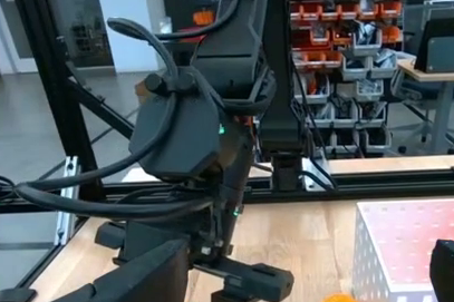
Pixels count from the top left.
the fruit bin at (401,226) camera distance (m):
0.39
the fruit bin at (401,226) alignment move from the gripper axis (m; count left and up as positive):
-0.13, -0.12
